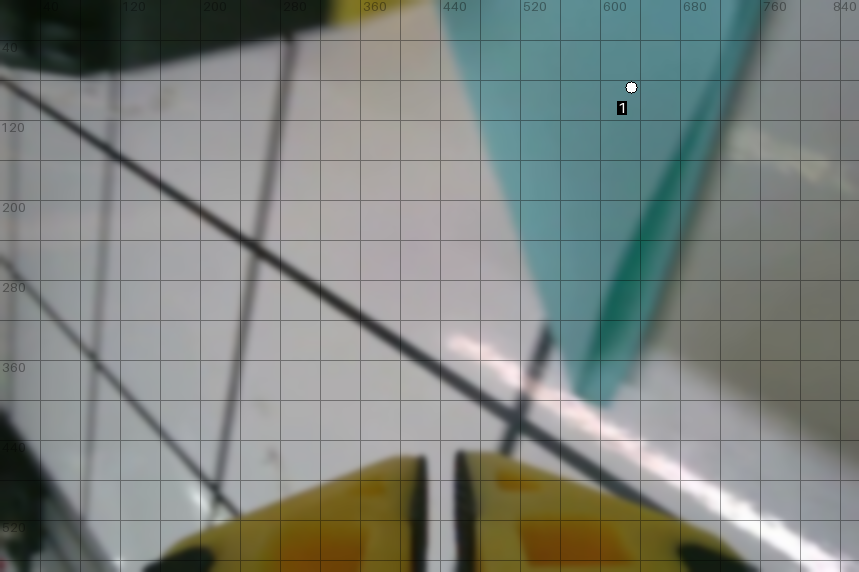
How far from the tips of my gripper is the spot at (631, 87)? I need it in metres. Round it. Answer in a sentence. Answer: The separation between the fingertips and the spot at (631, 87) measures 0.08 m.
